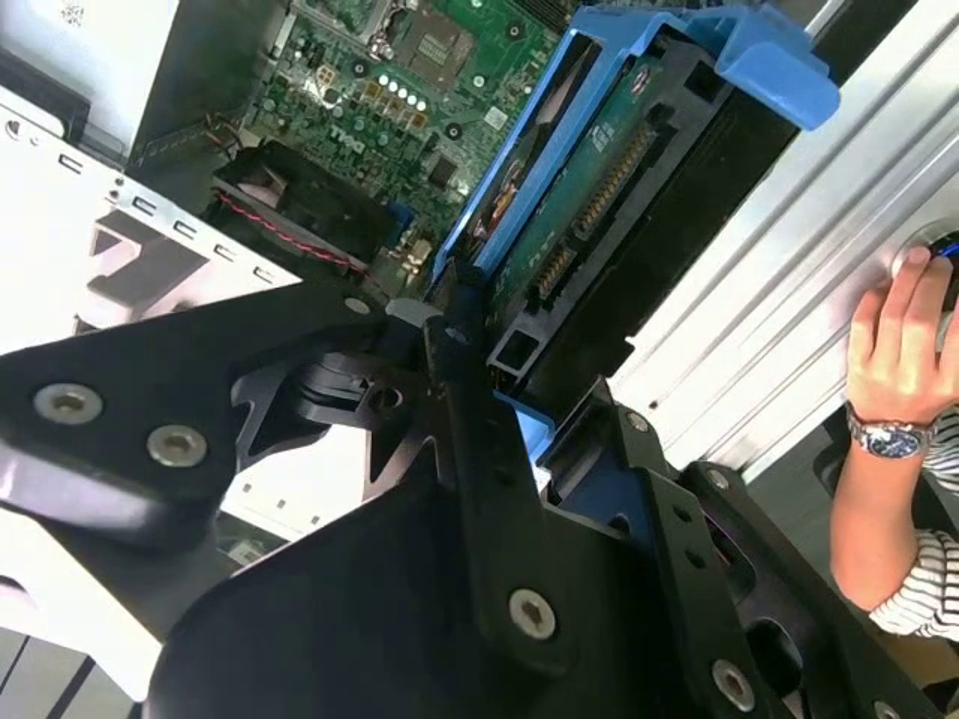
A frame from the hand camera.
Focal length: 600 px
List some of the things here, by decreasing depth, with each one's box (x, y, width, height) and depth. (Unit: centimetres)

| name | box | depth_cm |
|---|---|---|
| silver wristwatch | [847, 404, 91, 54] | 49.8 |
| green circuit board | [246, 0, 311, 247] | 40.9 |
| green circuit board | [487, 57, 174, 271] | 11.5 |

